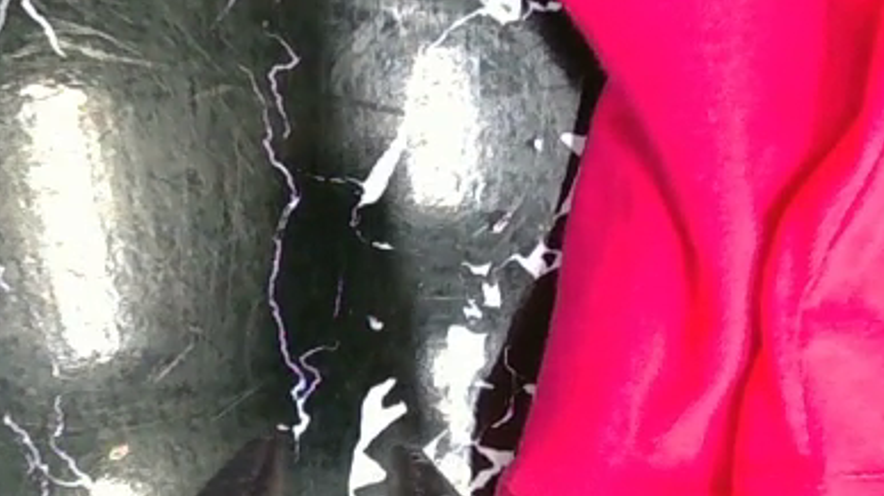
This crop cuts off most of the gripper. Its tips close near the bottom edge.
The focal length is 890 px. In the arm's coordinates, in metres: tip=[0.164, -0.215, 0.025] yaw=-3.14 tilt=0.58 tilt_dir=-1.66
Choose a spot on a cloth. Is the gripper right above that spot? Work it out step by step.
Cloth: pixel (807, 389)
Where the gripper would land: (329, 433)
Error right in the image: about 0.081 m
Error up in the image: about 0.014 m
Image right, in the arm's axes = (cos(yaw), sin(yaw)) = (cos(-3.14), sin(-3.14)) = (-1.000, -0.002)
Image up, in the arm's axes = (-sin(yaw), cos(yaw)) = (0.002, -1.000)
Move = error right * image right + error up * image up = 0.081 * (-1.000, -0.002) + 0.014 * (0.002, -1.000) = (-0.081, -0.014) m
Target = tip + move = (0.164, -0.215) + (-0.081, -0.014) = (0.083, -0.229) m
Length of the move = sqrt((-0.081)^2 + (-0.014)^2) = 0.082 m
Lined up (within 0.02 m)? 0.082 >= 0.02, so no
